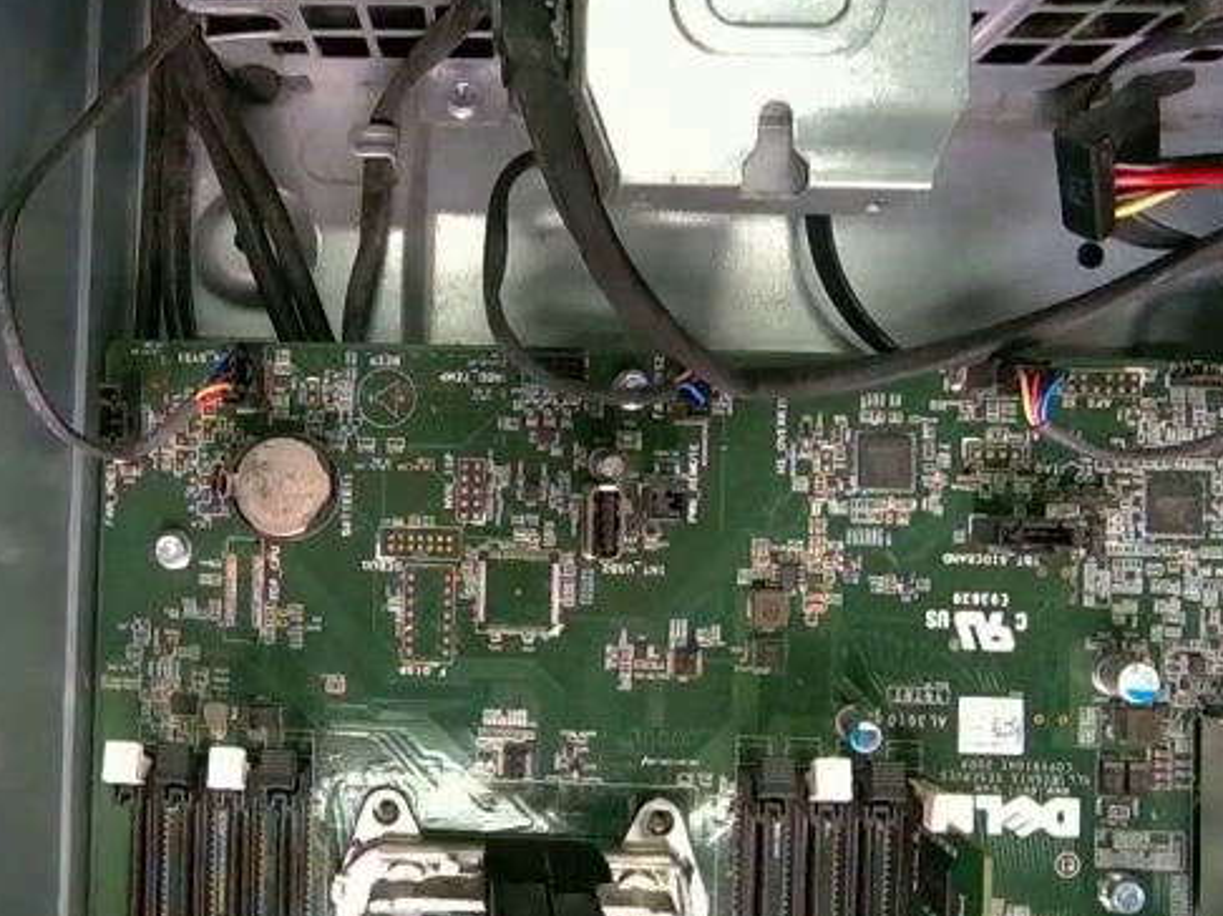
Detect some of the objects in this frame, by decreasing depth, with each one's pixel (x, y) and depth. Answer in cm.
1. black cable: [149, 288], 22.2 cm
2. black cable: [275, 298], 21.8 cm
3. black cable: [215, 117], 21.4 cm
4. black cable: [497, 225], 21.2 cm
5. black cable: [819, 230], 20.8 cm
6. black USB port: [605, 517], 19.3 cm

